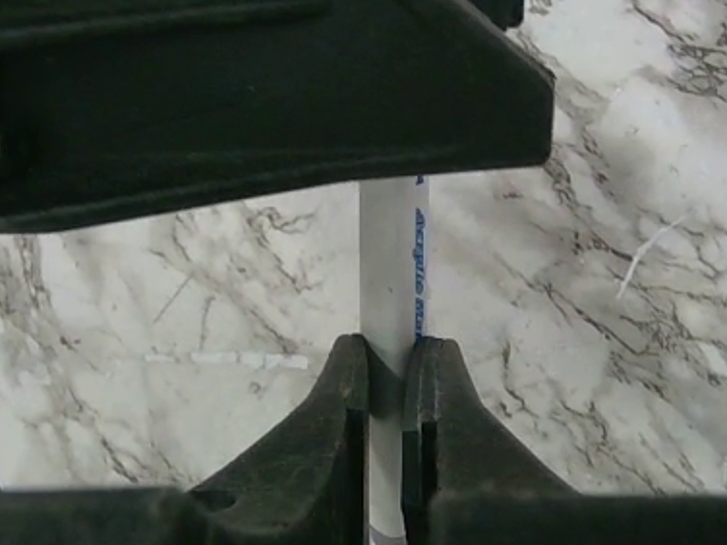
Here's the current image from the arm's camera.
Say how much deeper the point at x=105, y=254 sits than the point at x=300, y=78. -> around 298 millimeters
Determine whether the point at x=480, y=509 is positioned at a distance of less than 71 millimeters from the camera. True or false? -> true
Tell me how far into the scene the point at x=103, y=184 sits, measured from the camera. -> around 105 millimeters
